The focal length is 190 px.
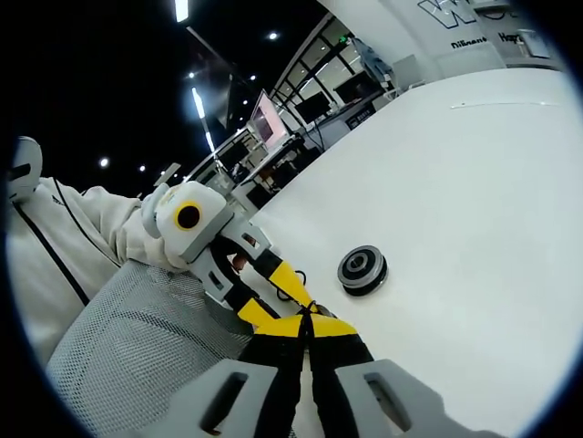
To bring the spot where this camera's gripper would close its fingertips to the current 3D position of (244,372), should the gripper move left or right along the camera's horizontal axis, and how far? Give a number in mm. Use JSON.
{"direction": "left", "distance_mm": 22}

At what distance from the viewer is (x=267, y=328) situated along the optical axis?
0.084m

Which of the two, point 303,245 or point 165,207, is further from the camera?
point 303,245

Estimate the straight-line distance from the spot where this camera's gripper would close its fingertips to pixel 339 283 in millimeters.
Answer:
61

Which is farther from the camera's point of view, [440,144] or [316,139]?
[316,139]

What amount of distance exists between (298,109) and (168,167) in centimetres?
374.6

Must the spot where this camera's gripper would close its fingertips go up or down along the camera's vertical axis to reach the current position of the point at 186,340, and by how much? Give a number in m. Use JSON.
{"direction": "down", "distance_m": 0.067}

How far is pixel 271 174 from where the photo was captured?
3.790 metres

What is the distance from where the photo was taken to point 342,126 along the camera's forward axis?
1.950 m

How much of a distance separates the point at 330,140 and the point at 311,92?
2.520 m

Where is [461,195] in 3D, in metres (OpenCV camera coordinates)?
(0.159, -0.029, 0.141)

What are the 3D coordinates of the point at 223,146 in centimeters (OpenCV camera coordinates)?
(-209.9, -213.2, 467.7)

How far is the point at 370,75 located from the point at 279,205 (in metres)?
2.416

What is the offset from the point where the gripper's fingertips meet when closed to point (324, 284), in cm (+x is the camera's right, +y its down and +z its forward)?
(2.0, -0.2, 6.3)

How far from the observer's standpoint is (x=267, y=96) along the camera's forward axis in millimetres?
643

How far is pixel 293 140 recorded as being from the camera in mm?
737

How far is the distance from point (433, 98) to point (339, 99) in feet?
12.345

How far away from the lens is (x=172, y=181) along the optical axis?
14.788ft

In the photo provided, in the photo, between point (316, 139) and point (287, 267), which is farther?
point (316, 139)

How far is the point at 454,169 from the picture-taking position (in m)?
0.171

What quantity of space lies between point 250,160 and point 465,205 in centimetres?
437.6

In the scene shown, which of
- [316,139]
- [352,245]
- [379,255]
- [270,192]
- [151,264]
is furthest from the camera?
[270,192]

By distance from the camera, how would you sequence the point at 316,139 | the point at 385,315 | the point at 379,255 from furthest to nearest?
the point at 316,139, the point at 379,255, the point at 385,315

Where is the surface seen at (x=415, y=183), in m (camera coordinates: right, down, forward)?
(0.143, -0.051, 0.206)

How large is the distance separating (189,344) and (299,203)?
13.63 inches

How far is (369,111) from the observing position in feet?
6.308

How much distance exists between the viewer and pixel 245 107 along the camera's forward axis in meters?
4.164
